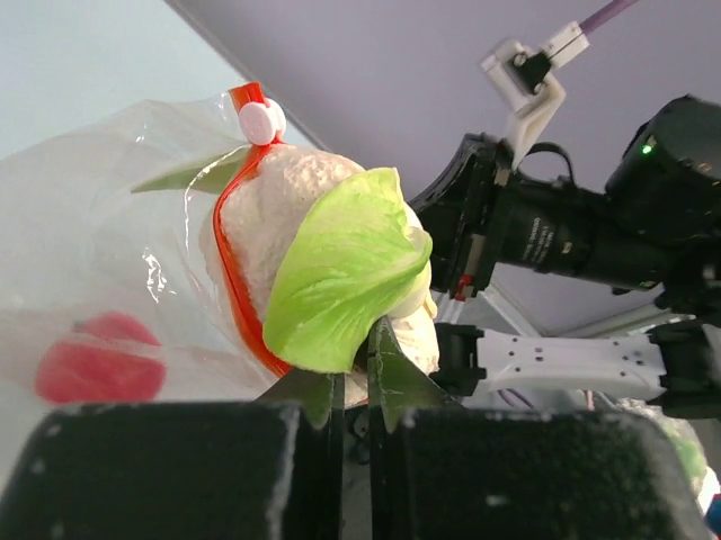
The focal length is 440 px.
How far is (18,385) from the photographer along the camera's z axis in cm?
37.6

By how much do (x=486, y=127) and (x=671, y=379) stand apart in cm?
40.3

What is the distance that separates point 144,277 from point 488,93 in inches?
19.87

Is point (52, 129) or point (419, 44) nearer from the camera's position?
point (52, 129)

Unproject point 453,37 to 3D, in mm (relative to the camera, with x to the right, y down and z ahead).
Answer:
(123, -310, 586)

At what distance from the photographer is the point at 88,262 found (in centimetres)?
45.1

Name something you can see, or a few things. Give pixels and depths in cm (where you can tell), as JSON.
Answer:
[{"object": "clear zip-top bag", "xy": [103, 224]}, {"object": "red ball", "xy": [96, 366], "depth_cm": 41.5}]

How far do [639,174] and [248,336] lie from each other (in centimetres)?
22.0

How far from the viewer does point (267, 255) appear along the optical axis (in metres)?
0.132

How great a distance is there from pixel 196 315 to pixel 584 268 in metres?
0.394

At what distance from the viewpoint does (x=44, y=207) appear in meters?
0.445

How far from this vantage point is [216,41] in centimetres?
68.7

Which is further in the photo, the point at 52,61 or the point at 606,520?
the point at 52,61

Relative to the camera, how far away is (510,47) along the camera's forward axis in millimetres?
240

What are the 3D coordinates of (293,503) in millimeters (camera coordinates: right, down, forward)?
(-6, 22, 40)

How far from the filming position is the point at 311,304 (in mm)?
100

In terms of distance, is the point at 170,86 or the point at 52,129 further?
the point at 170,86

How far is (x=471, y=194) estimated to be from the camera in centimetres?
26.9
